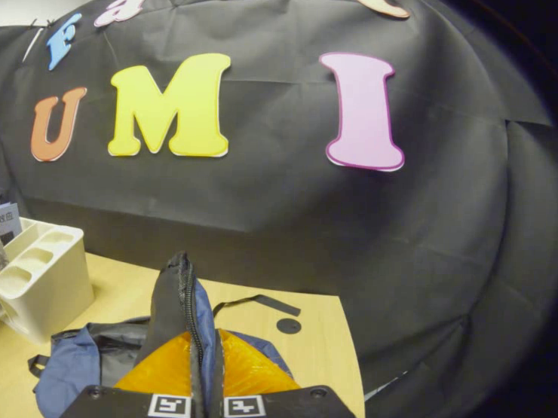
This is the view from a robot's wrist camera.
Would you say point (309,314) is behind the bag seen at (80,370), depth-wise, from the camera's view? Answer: Yes
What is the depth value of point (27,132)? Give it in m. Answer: About 0.562m.
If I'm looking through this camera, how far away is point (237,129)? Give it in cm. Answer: The camera is 50.6cm from point (237,129).
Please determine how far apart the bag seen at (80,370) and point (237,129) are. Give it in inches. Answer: Somewhere around 23.3in.
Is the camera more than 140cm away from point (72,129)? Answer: No
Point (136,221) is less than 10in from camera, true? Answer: No
